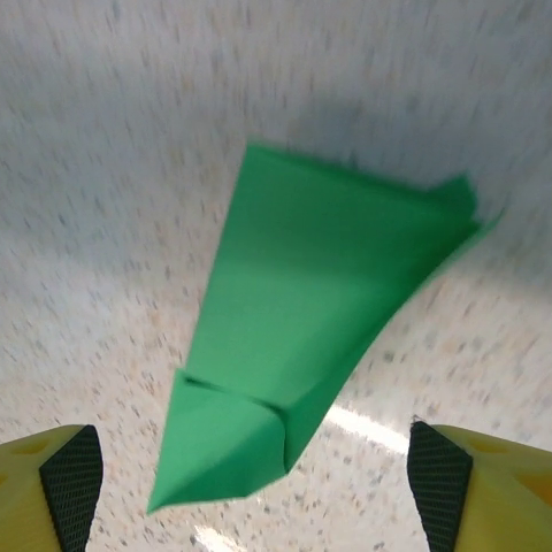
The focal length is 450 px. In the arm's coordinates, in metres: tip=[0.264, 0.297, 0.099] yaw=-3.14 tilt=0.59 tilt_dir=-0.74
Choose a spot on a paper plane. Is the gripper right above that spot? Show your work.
Paper plane: at (317, 311)
Spot straight below the gripper: (354, 358)
Error right in the picture ≈ -0.011 m
Error up in the picture ≈ 0.018 m
Picture right, in the arm's axes = (cos(yaw), sin(yaw)) = (cos(-3.14), sin(-3.14)) = (-1.000, -0.002)
Picture up, in the arm's axes = (-sin(yaw), cos(yaw)) = (0.002, -1.000)
Move = error right × picture right + error up × picture up = -0.011 × (-1.000, -0.002) + 0.018 × (0.002, -1.000) = (0.011, -0.018) m
Goal = tip + move = (0.264, 0.297) + (0.011, -0.018) = (0.275, 0.279) m
Length of the move = √(0.011² + (-0.018)²) = 0.021 m
Lined up (within 0.02 m)? 0.021 ≥ 0.02, so no
